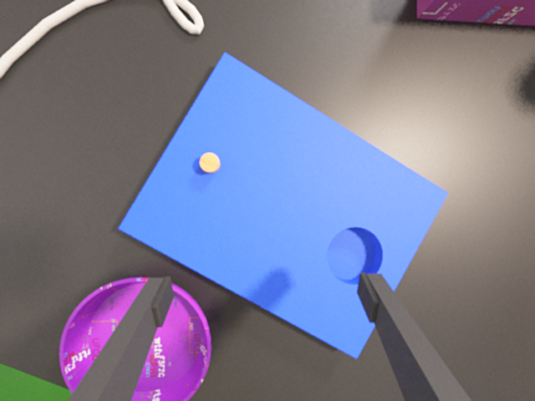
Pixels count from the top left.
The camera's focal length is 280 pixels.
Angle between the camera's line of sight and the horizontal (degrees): 84
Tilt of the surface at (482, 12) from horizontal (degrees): 90
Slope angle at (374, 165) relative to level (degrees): 0
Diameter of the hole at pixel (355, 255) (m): 0.036
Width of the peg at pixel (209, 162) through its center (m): 0.011
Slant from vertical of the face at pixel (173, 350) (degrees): 90
